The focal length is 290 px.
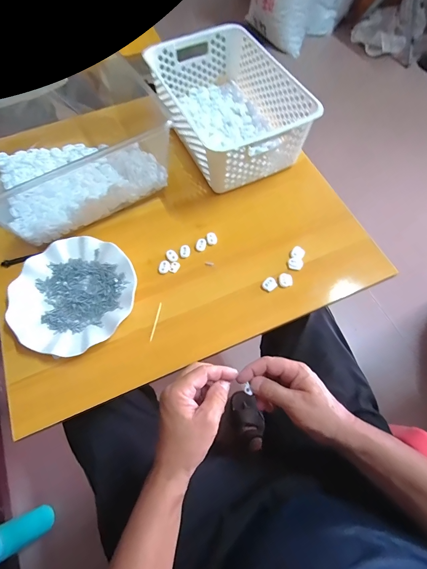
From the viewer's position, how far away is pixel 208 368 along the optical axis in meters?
0.354

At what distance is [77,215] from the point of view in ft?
1.539

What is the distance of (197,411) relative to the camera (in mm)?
323

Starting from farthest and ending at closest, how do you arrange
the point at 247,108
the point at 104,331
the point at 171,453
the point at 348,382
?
1. the point at 247,108
2. the point at 348,382
3. the point at 104,331
4. the point at 171,453

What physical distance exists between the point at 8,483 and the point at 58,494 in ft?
0.413

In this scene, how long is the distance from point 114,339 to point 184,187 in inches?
11.82

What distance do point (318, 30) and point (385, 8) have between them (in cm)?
34.1

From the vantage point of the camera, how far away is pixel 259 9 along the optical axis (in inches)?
58.90

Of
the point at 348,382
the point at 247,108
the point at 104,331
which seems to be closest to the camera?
the point at 104,331

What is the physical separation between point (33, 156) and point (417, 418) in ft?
3.758

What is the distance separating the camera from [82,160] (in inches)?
22.04

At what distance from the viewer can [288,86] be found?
0.518m

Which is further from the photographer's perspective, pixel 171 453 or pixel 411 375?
pixel 411 375

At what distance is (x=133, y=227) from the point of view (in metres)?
0.511

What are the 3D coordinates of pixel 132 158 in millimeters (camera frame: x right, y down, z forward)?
(-150, -232, 544)

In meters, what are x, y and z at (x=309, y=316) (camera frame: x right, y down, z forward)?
(0.164, 0.055, 0.502)

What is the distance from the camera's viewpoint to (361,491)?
0.363m

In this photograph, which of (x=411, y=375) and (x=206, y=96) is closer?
(x=206, y=96)

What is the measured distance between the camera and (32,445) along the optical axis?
802 millimetres

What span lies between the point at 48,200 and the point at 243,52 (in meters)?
0.472

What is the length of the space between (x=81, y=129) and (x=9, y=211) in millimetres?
246

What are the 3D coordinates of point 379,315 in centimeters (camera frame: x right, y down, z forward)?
(51.0, 9.4, 90.5)

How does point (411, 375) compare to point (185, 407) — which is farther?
point (411, 375)
